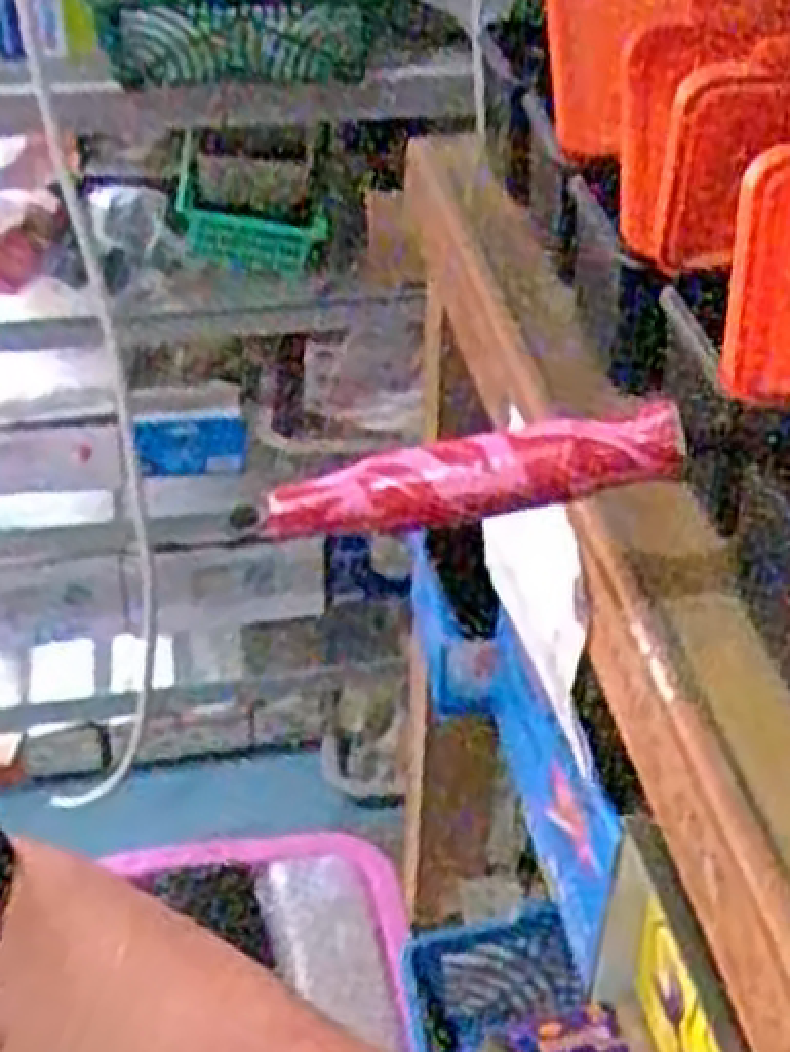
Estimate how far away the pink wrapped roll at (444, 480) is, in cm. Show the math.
Edge pixels: (257, 522), (684, 437)
Real size: about 12.7 cm
Size in pixels = sqrt((684 - 257)^2 + (522 - 437)^2) = 435 px
Focal length: about 1480 px
Depth = focal length * real size / size in pixels = 1480 * 12.7 / 435 = 43.2 cm
